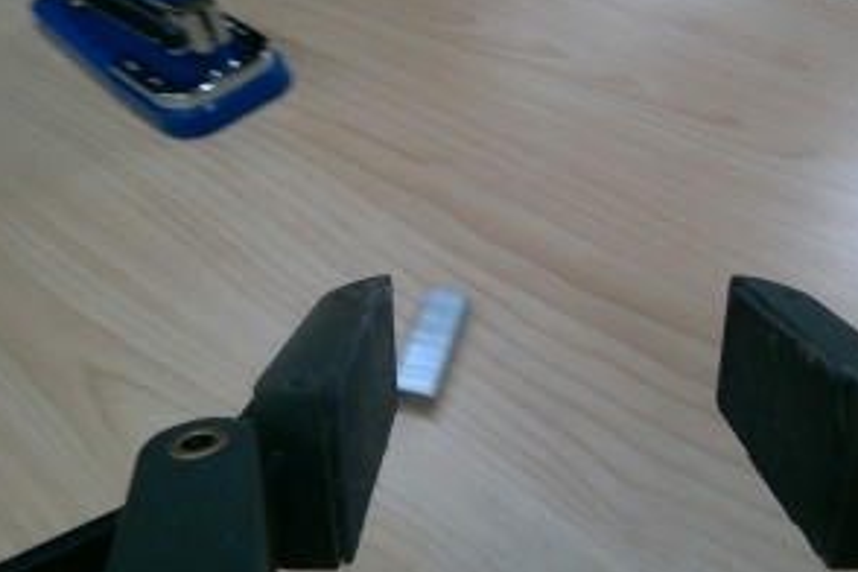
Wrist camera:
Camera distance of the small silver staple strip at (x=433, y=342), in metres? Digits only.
0.181
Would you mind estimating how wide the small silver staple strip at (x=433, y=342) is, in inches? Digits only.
0.5
